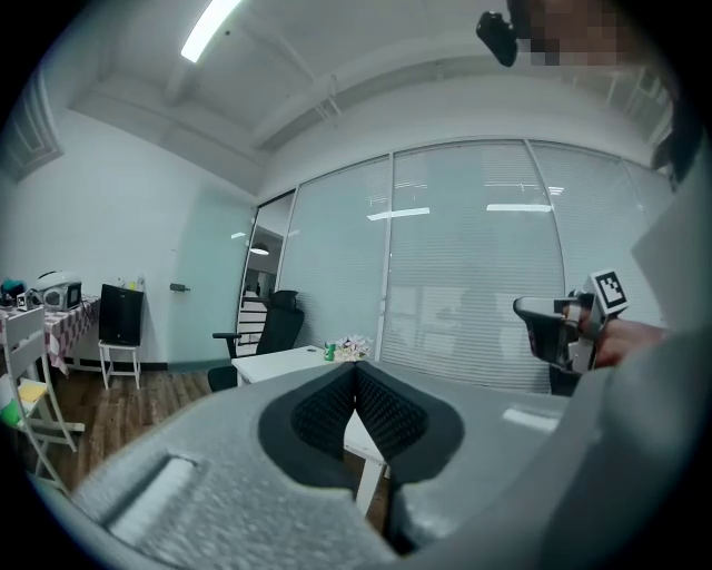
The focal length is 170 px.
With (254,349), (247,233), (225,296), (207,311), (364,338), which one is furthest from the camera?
(254,349)

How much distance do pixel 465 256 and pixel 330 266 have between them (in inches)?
37.77

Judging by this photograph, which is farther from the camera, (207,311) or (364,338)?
(207,311)

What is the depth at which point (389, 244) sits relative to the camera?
1.119m

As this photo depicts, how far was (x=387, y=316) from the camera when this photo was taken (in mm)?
1049

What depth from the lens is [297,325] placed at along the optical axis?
3.974 ft

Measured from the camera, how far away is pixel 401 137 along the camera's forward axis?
1.196m

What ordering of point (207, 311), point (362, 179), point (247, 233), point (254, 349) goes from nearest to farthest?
point (362, 179)
point (207, 311)
point (247, 233)
point (254, 349)

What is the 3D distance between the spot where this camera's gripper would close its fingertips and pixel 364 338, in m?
0.840

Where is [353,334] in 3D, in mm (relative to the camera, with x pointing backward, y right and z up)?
(-1151, -11, -375)

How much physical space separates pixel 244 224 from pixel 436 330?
8.594ft

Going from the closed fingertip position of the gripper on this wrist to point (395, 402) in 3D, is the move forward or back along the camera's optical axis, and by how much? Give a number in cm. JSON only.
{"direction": "back", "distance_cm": 4.9}

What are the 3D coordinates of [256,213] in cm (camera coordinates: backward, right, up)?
(-224.1, -149.4, 104.0)

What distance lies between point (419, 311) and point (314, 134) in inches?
102.33

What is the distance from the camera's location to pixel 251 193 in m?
2.179

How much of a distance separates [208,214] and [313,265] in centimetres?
165.3

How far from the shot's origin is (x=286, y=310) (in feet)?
4.371

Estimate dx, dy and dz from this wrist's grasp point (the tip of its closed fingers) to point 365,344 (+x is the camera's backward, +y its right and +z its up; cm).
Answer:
(-75.7, 4.9, -28.6)

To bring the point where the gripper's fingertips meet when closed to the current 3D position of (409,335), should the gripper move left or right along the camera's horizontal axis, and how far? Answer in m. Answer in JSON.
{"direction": "right", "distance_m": 0.327}

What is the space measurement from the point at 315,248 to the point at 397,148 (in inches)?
44.36

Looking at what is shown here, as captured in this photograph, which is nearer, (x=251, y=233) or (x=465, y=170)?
(x=465, y=170)

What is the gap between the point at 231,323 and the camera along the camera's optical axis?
6.496 ft

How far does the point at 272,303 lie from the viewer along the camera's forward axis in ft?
4.670

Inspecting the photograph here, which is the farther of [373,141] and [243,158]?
[243,158]

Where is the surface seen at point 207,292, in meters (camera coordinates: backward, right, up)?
(-1.702, -1.839, -0.135)

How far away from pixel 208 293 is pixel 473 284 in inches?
104.44

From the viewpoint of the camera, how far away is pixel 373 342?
106.5 centimetres
